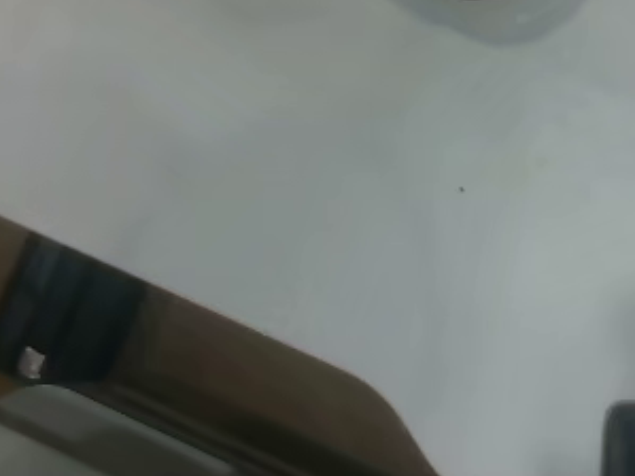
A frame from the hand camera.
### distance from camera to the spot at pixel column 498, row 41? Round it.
about 52 cm

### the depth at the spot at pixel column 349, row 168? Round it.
about 53 cm

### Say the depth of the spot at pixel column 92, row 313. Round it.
about 147 cm

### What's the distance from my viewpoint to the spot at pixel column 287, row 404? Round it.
about 150 cm

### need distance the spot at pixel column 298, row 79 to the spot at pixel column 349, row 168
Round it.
about 4 cm

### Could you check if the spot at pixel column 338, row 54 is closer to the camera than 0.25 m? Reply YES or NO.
NO

